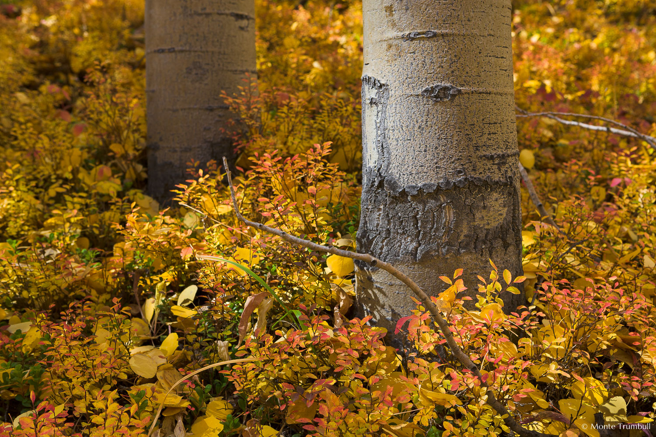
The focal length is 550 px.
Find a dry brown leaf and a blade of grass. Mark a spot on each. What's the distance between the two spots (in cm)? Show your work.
Dry brown leaf: pixel (248, 312), depth ≈ 90.2 cm
Blade of grass: pixel (258, 279), depth ≈ 86.7 cm
Gap in the image plane ≈ 6.1 cm
Depth gap = 90.2 - 86.7 = 3.5 cm
Distance = √(gap in the image plane² + depth gap²) = √(6.1² + 3.5²) = 7.0 cm
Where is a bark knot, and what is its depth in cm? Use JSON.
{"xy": [441, 92], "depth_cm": 87.7}
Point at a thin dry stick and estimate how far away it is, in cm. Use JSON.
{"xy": [537, 199], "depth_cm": 119.5}
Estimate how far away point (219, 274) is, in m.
0.973
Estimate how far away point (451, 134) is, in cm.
88.9
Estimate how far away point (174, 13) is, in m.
1.476
